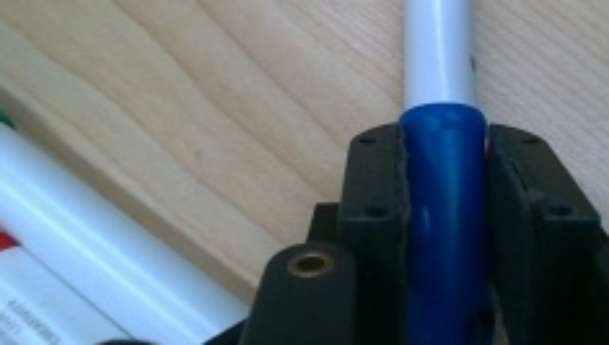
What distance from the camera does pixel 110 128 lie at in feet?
0.415

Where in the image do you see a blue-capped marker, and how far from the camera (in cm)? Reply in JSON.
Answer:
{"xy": [439, 16], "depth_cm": 9.3}

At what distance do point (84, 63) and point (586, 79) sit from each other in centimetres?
11.1

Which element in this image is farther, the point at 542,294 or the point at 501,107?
the point at 501,107

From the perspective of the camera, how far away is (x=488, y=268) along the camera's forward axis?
0.277ft

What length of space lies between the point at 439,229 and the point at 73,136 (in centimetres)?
8.2

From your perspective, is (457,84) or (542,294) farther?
(457,84)

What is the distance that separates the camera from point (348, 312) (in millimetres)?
61

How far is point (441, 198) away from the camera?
8.5cm

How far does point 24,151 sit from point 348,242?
7.1 centimetres

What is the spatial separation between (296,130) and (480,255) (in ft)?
0.167

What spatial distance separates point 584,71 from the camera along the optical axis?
114 millimetres

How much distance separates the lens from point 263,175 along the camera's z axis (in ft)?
0.390

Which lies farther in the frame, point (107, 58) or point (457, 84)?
point (107, 58)

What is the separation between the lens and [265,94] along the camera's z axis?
0.124 meters

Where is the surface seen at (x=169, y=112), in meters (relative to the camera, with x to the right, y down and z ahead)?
(-0.028, -0.013, 0.125)

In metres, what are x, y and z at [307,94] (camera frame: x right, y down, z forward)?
(0.001, -0.017, 0.122)

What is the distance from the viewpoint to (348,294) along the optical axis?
2.49 inches
